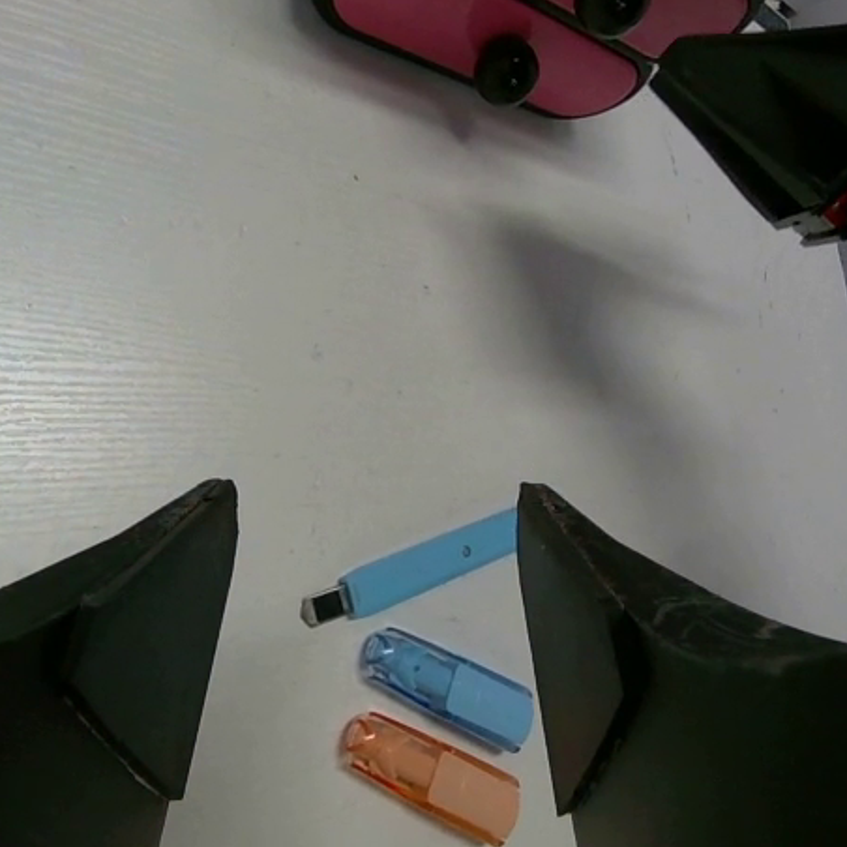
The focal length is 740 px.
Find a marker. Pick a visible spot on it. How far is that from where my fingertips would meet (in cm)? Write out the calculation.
Where the fingertips would meet: pixel (373, 498), depth ≈ 14.9 cm
Marker: pixel (415, 566), depth ≈ 28.9 cm
Ahead = object depth − fingertip depth = 28.9 − 14.9 = 14.0 cm
Right of the fingertips ≈ 1.1 cm
Down from the fingertips ≈ 4.3 cm
Distance = √(ahead² + right² + down²) = √(14.0² + 1.1² + 4.3²) = 14.7 cm
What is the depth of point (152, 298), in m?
0.249
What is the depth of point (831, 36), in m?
0.252
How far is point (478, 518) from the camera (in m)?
0.323
